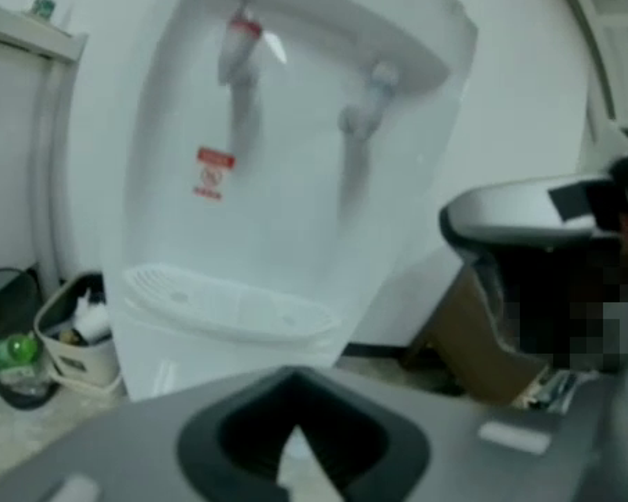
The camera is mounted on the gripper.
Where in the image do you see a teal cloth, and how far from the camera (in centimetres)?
This photo doesn't show any teal cloth.
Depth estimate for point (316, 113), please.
About 17.8 cm.
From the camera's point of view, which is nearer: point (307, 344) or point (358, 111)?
Point (358, 111).
